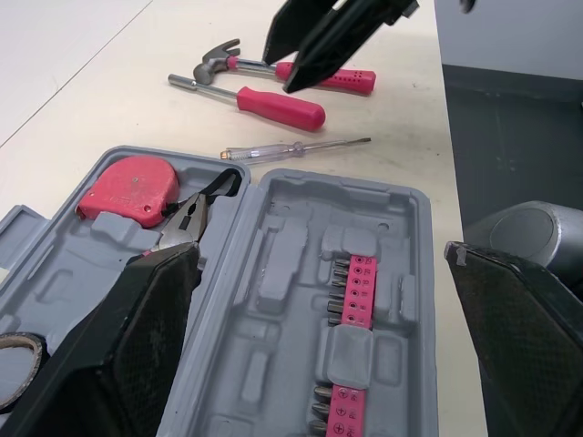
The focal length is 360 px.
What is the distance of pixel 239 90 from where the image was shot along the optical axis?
1.114ft

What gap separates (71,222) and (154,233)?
0.205 feet

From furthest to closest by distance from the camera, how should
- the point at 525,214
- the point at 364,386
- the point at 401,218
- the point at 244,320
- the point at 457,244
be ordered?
the point at 525,214, the point at 401,218, the point at 244,320, the point at 364,386, the point at 457,244

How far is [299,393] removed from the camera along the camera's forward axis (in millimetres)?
184

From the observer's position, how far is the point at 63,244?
240mm

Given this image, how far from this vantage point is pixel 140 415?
2.49 inches

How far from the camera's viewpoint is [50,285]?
8.79 inches

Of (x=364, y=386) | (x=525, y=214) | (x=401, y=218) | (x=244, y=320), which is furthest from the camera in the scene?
(x=525, y=214)

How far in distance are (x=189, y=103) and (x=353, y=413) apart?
0.307 meters

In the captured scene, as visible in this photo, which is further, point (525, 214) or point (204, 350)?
point (525, 214)

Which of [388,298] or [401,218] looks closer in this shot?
[388,298]

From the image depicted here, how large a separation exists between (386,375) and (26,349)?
19.8 cm

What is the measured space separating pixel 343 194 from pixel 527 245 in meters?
0.193

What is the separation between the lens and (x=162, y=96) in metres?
0.361

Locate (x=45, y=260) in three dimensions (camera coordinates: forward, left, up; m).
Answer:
(0.229, 0.162, -0.026)

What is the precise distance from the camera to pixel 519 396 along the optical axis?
0.070 metres

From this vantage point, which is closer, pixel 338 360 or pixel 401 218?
pixel 338 360

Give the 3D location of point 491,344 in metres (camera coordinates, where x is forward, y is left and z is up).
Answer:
(0.080, -0.043, -0.028)

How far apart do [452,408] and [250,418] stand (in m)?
0.104

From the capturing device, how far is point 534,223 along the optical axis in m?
0.328

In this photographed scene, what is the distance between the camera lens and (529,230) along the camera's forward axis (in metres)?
0.328

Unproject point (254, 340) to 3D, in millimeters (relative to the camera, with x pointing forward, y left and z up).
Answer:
(198, 23, -67)

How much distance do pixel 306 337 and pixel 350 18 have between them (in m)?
0.174
